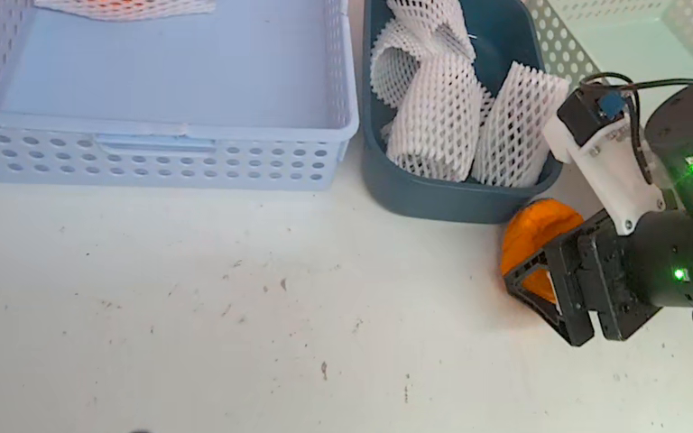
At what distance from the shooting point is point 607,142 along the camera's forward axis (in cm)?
37.0

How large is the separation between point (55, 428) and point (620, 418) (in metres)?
0.357

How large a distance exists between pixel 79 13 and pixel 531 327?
0.431 metres

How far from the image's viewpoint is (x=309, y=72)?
55.0cm

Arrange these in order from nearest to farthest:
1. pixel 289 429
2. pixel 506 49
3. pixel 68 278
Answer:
pixel 289 429 → pixel 68 278 → pixel 506 49

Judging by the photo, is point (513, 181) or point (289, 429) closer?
point (289, 429)

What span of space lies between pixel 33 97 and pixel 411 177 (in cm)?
28.9

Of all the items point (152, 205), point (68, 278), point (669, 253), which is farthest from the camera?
point (152, 205)

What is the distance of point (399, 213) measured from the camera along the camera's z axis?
484mm

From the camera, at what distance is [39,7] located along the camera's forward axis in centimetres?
51.8

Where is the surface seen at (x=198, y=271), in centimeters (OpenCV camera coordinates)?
(-9.5, 3.1, 44.6)

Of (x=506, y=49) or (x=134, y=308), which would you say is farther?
(x=506, y=49)

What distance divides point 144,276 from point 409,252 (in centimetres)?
18.3

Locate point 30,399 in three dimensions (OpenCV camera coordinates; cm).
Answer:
(-17.1, 9.2, 39.5)

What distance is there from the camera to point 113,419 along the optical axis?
39.5 centimetres

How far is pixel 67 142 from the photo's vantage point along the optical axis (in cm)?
41.6

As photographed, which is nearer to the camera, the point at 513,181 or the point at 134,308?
the point at 134,308

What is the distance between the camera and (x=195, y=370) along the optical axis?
1.358 ft

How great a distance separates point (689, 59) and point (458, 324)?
1.507ft

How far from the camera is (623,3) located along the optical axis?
64.0cm

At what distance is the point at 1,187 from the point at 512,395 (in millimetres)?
372

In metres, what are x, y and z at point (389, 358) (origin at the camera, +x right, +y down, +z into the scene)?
(0.034, 0.088, 0.431)

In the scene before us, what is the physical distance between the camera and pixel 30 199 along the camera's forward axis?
0.455 meters
